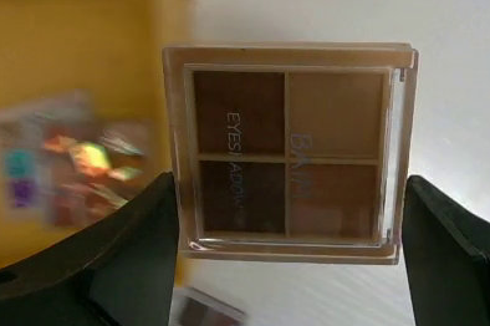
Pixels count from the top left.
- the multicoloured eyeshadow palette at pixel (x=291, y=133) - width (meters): 0.063
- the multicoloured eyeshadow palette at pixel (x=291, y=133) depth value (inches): 5.0
